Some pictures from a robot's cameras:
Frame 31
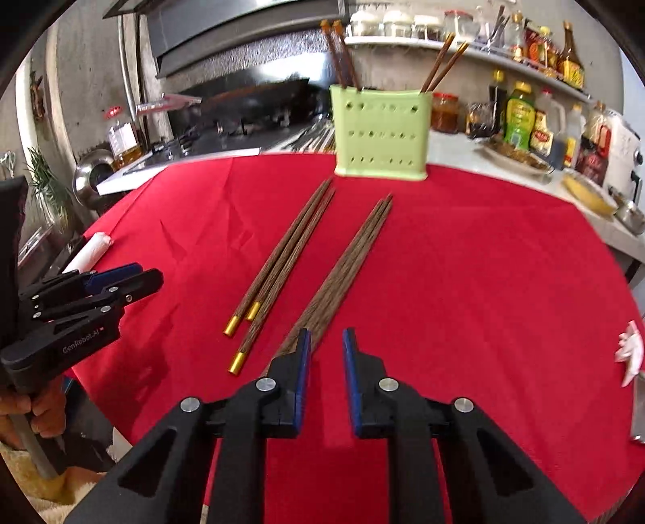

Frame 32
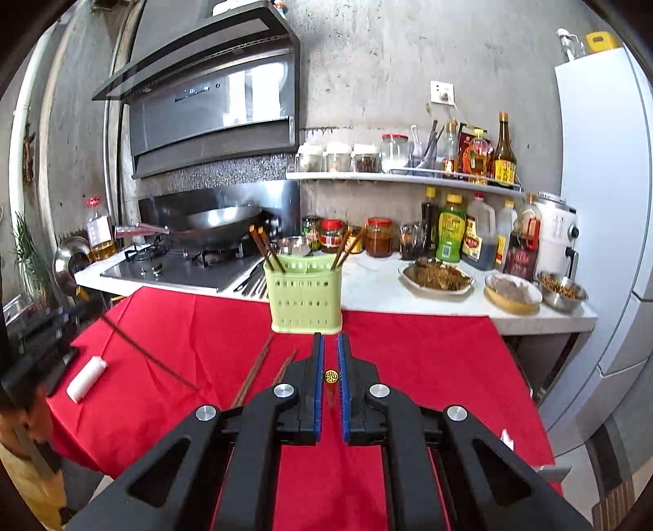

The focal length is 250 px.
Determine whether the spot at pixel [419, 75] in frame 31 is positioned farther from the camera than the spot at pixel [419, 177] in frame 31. Yes
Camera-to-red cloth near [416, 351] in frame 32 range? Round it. The red cloth near [416, 351] in frame 32 is at a depth of 17in.
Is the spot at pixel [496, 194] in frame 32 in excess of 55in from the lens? No
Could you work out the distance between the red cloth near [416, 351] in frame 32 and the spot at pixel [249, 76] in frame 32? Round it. The red cloth near [416, 351] in frame 32 and the spot at pixel [249, 76] in frame 32 sit about 40in from each other.
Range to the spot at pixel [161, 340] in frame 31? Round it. The distance from the camera to the spot at pixel [161, 340] in frame 31 is 7in.
